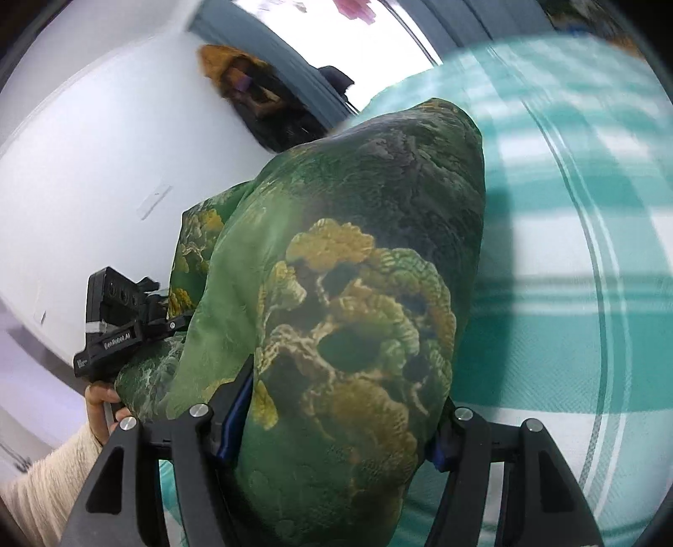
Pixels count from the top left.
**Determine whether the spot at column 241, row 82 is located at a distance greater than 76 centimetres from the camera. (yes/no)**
yes

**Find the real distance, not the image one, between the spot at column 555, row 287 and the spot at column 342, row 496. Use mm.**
Estimated: 177 millimetres.

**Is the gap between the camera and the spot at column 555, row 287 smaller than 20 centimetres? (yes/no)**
yes

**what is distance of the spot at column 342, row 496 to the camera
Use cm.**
Its depth is about 5.9 centimetres.

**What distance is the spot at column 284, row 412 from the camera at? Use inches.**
The spot at column 284, row 412 sits about 2.7 inches away.

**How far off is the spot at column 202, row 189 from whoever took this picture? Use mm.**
About 1560 millimetres from the camera.

